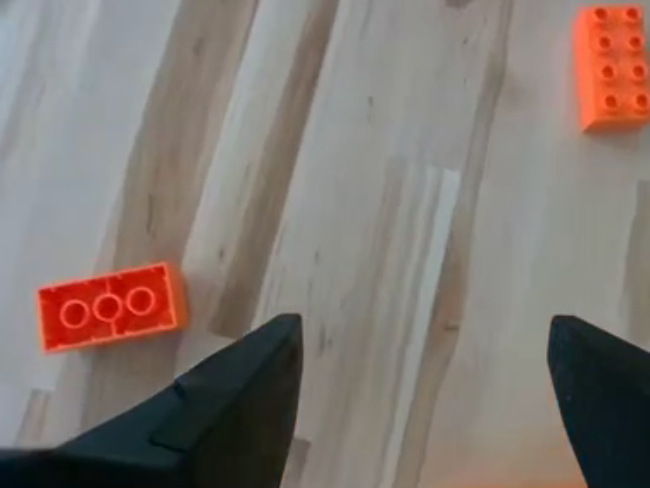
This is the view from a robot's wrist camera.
**Question:** How far is point (x=602, y=373) from where the picture was taken, in centimeters? Format: JSON
**Answer:** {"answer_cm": 8.2}

**Question:** How far is point (x=154, y=178) from where the picture was taken, in centimeters? Format: JSON
**Answer:** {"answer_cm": 31.0}

**Question:** How far is point (x=250, y=461) from where the picture was taken, in centimeters? Format: JSON
**Answer:** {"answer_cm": 7.5}

